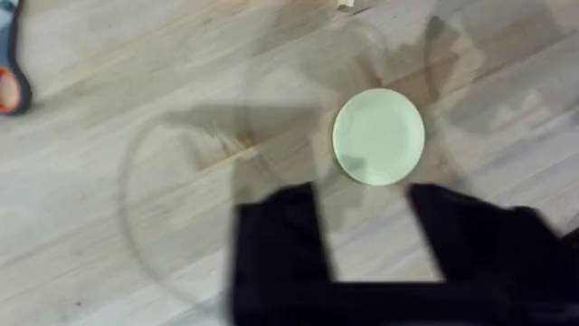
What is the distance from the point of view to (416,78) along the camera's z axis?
15.84 inches

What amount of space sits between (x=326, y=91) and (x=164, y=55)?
184 mm

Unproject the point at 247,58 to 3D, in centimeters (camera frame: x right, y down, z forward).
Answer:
(-4.4, -12.1, 37.0)

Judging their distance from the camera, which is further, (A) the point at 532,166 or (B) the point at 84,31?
(A) the point at 532,166

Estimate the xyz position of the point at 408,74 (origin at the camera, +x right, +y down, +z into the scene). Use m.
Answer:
(0.148, -0.111, 0.400)

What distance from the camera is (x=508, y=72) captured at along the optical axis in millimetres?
421

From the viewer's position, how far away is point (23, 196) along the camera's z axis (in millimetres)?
342

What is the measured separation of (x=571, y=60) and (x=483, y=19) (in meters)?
0.137

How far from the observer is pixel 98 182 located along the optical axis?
35.3 cm

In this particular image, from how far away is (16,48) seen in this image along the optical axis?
33.5 cm

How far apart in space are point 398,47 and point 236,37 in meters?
0.193

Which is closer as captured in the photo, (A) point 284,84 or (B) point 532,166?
(A) point 284,84

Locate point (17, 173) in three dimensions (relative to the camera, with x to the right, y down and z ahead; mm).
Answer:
(-278, 7, 340)

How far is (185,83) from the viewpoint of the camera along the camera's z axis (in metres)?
0.362

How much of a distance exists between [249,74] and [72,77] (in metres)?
0.184

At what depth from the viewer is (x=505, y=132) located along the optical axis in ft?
1.393

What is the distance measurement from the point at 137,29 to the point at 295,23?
0.566ft

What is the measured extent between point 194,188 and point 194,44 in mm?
158

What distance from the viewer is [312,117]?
38.5 centimetres

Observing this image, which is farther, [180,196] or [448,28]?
[448,28]

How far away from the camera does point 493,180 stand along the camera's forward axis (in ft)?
1.398
